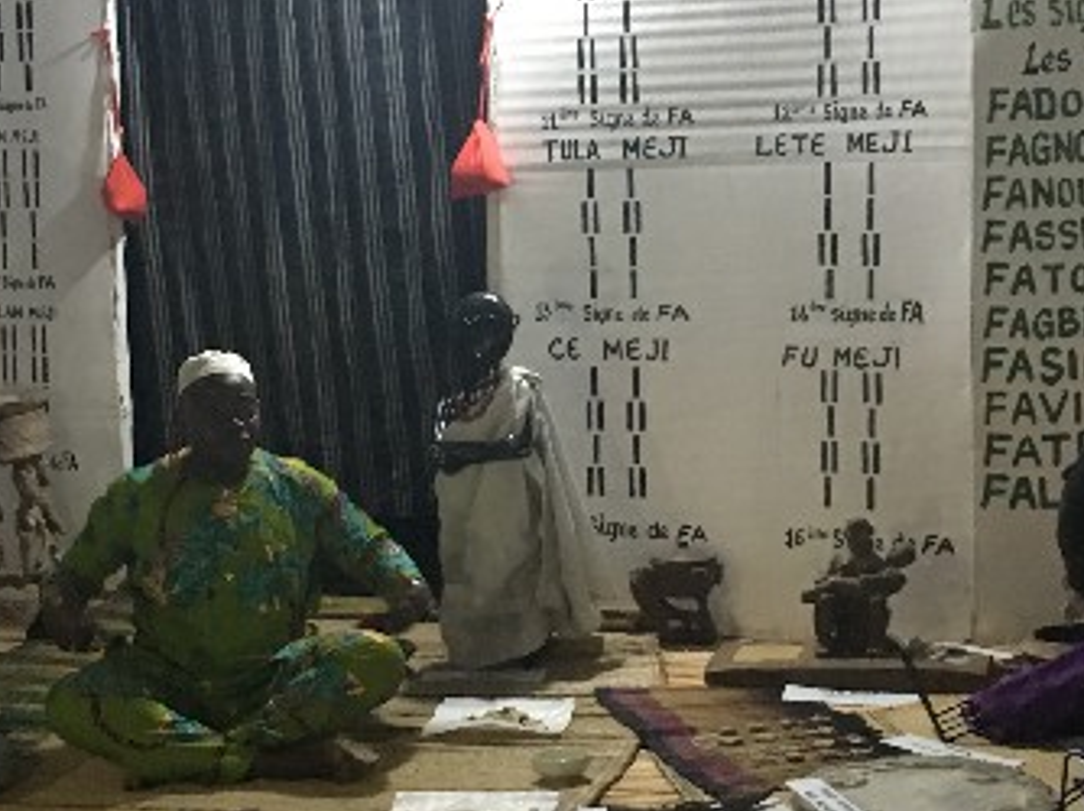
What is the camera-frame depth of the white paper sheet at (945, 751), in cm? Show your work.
Opposite edges: (881, 739), (1023, 762)
True size across the view ~ 35.1 cm
Apparent size = sqrt((1023 - 881)**2 + (762 - 739)**2) = 144 px
Focal length ~ 2020 px
Depth = focal length * true size / apparent size = 2020 * 35.1 / 144 = 492.4 cm
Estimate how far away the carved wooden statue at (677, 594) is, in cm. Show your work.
Opposite edges: (629, 579), (723, 579)
True size across the view ~ 28.3 cm
Apparent size = 723 - 629 = 94 px
Depth = focal length * true size / apparent size = 2020 * 28.3 / 94 = 608.1 cm
